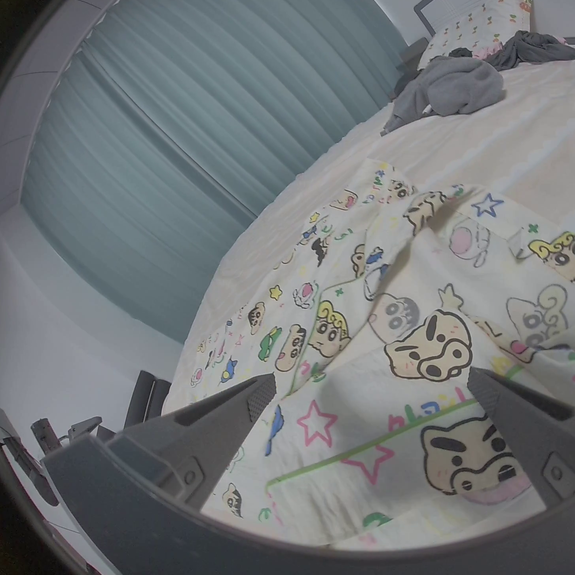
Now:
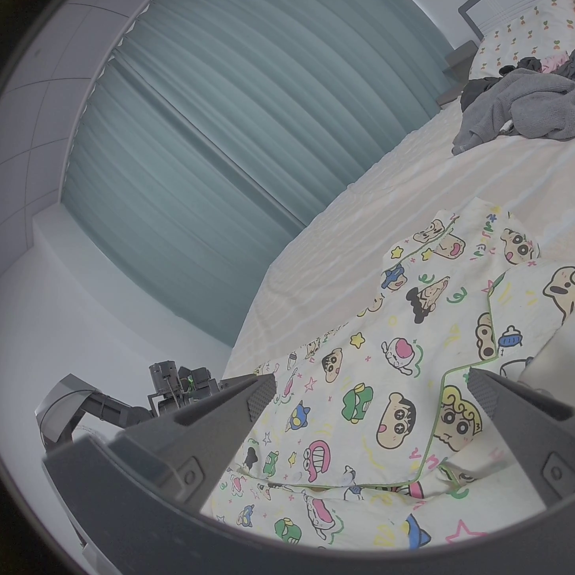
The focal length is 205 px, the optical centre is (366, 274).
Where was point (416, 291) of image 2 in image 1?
[319, 240]
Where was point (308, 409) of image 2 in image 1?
[235, 362]
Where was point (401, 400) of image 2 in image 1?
[299, 329]
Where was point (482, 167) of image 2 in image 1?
[398, 144]
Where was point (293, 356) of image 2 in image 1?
[230, 322]
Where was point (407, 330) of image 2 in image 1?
[311, 275]
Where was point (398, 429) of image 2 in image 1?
[293, 354]
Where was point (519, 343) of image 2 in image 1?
[380, 257]
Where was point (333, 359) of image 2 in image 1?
[257, 314]
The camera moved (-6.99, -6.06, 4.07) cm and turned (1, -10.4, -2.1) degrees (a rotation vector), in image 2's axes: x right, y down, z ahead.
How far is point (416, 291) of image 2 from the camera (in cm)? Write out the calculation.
In image 1: (319, 240)
Lens distortion: small
Without the rotation = (319, 240) rotated by (-1, 10.4, 2.1) degrees = (358, 243)
Disparity in x = 358 − 416 = -58 px
Pixels from centre = 358 − 366 = -8 px
Depth = (focal length × move right − pixels from centre × move ahead) / disparity = (205 × (-6.99) − (-8) × 4.07) / (-58) = (-1432.95 − (-32.56)) / (-58) = -1400.39 / (-58) = 24.1 cm
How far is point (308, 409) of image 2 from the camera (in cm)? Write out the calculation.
In image 1: (235, 362)
Lens distortion: too large to triangulate
Estimated depth ≈ 25.4 cm
